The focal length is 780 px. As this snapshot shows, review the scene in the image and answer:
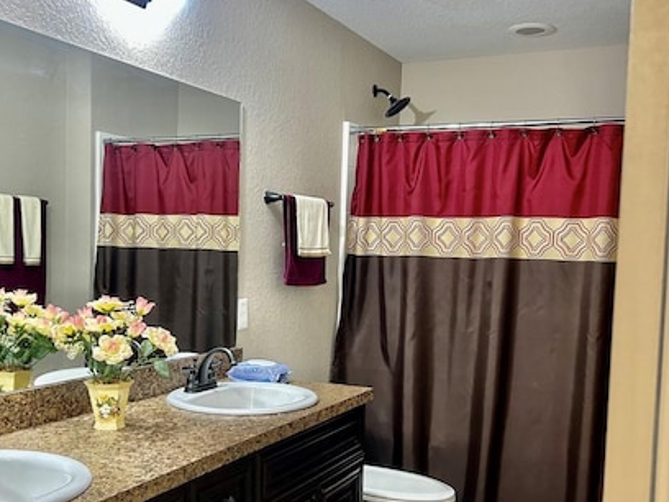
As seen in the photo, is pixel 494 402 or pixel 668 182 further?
pixel 494 402

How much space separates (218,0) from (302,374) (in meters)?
1.58

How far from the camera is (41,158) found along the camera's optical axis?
205 centimetres

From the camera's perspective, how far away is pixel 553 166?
132 inches

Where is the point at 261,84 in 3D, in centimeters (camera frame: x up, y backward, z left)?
(63, -297, 28)

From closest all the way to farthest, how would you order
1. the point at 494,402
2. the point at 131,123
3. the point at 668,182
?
the point at 668,182 → the point at 131,123 → the point at 494,402

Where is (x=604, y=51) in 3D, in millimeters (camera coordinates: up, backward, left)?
(939, -3824, -1275)

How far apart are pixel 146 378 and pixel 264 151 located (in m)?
1.03

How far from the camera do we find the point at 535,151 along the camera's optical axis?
11.1ft

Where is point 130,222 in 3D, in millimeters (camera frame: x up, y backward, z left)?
(89, -2402, 637)

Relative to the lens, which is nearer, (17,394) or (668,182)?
(668,182)

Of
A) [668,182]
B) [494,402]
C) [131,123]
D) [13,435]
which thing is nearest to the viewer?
[668,182]

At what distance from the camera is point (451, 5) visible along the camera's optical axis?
10.7 feet

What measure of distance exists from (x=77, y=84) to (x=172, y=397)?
95cm

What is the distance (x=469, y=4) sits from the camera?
10.7 ft

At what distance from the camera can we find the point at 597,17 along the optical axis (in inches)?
134

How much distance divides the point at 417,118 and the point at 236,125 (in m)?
1.64

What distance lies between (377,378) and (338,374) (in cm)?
19

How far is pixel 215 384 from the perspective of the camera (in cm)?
251

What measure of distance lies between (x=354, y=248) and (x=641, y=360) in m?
3.03

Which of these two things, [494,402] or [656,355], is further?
[494,402]

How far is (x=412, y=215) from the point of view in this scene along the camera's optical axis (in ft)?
11.9

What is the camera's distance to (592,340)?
3.27m
